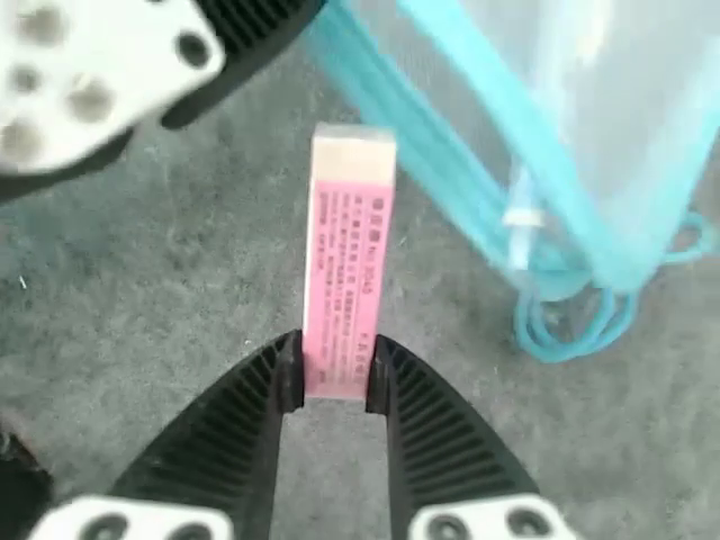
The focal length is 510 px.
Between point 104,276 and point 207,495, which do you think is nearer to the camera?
point 207,495

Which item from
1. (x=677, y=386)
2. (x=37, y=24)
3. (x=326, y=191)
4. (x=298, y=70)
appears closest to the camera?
(x=37, y=24)

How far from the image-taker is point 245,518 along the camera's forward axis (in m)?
0.08

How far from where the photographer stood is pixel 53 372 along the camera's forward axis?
8.63 inches

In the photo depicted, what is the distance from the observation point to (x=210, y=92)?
0.09 meters

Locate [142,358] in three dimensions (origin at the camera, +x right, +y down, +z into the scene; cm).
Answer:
(-9.9, 3.8, 22.2)

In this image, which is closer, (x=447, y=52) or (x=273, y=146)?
(x=447, y=52)

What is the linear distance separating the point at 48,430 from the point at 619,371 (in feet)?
0.86

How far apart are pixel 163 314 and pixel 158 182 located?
56mm

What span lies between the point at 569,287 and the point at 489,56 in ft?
0.22

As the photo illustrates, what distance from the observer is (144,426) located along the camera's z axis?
22.8 centimetres

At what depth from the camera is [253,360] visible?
0.377 ft

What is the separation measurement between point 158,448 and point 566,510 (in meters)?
0.23

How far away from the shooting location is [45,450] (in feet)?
0.74

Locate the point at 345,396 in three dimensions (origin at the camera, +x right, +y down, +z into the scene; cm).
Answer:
(-0.6, 3.1, 12.6)

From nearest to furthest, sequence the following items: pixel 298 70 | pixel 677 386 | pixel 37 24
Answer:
1. pixel 37 24
2. pixel 298 70
3. pixel 677 386

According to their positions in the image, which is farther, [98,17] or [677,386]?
[677,386]

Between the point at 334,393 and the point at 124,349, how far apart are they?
0.14 meters

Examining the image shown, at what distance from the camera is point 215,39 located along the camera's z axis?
8.0 centimetres

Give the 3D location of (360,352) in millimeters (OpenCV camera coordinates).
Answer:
(-2, 19, 120)

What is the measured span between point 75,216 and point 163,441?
0.510 ft

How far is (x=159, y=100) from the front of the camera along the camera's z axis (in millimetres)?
74

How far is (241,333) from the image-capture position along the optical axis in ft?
0.74
